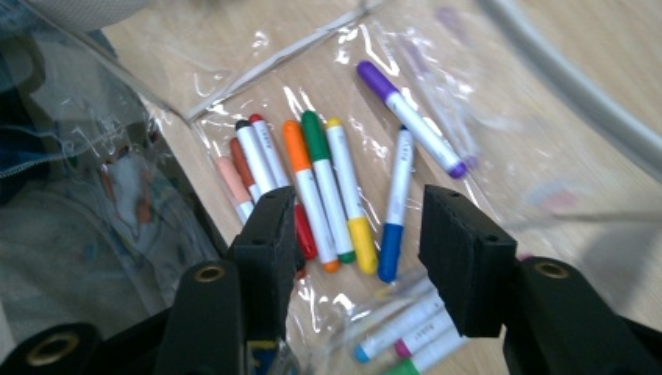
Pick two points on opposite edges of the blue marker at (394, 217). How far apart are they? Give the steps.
Actual span ≈ 12.6 cm
Endpoints: (385, 282), (407, 132)
Span in pixels = sqrt((407 - 385)^2 + (282 - 132)^2) = 152 px
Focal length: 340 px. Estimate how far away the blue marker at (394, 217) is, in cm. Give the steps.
Distance = focal length * actual span / span in pixels = 340 * 12.6 / 152 = 28.2 cm
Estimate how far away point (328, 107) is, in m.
0.310
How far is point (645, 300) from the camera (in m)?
0.276
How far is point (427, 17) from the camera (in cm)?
31.7
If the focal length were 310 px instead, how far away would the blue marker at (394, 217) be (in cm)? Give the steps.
Distance = focal length * actual span / span in pixels = 310 * 12.6 / 152 = 25.7 cm
